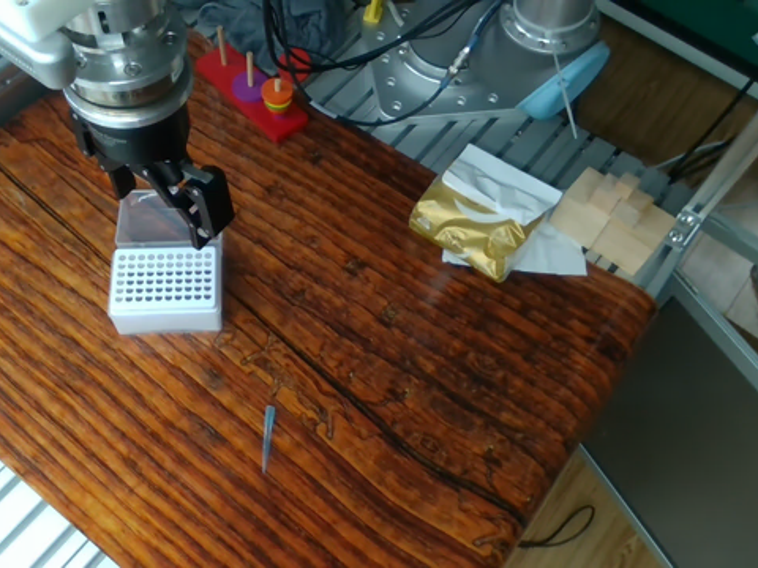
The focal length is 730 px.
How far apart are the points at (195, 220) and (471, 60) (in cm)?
51.0
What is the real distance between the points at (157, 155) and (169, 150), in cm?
1.0
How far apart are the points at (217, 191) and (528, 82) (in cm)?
49.2
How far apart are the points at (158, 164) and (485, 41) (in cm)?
52.2
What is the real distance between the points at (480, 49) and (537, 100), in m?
0.097
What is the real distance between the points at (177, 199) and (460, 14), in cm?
52.1
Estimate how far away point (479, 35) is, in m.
0.899
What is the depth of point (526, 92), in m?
0.881
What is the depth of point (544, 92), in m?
0.862
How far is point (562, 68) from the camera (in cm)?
84.5
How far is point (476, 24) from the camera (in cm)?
89.8
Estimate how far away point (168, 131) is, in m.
0.518
